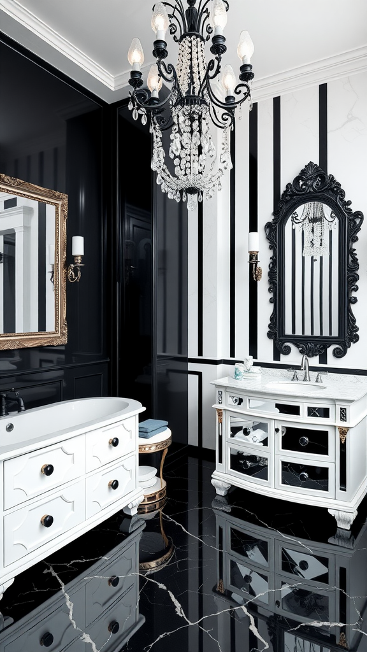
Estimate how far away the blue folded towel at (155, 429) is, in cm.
293.0
